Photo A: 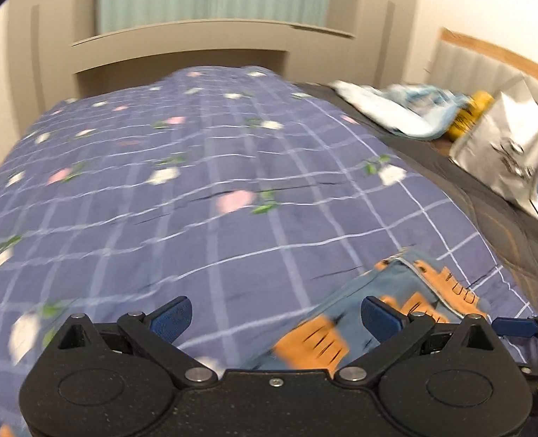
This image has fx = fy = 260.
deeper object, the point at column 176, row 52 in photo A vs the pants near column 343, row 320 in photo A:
The point at column 176, row 52 in photo A
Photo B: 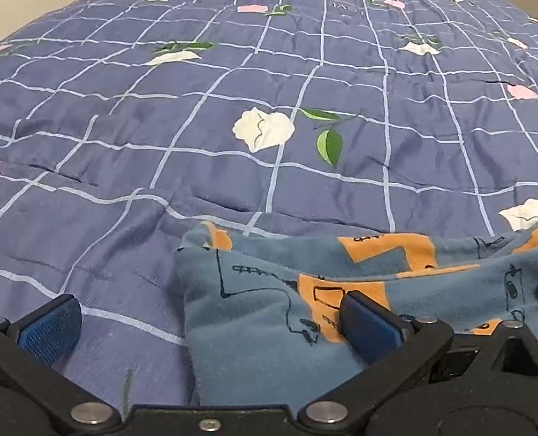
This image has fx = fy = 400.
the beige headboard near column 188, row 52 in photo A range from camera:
1345 millimetres
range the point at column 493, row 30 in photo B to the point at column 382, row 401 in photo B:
667 millimetres
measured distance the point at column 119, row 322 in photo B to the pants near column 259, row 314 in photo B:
60 millimetres
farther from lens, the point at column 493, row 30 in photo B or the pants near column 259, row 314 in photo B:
The point at column 493, row 30 in photo B
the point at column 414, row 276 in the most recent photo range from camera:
151 millimetres
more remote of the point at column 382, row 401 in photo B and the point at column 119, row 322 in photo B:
The point at column 119, row 322 in photo B
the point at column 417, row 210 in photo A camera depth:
305 millimetres
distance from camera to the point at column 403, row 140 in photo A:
672 millimetres
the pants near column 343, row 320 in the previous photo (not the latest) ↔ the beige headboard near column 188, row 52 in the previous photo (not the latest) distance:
1703 millimetres
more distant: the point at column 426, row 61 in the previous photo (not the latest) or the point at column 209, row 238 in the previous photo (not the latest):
The point at column 426, row 61 in the previous photo (not the latest)
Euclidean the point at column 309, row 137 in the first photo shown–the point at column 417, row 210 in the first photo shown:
246 millimetres
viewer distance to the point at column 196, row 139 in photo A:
445 millimetres
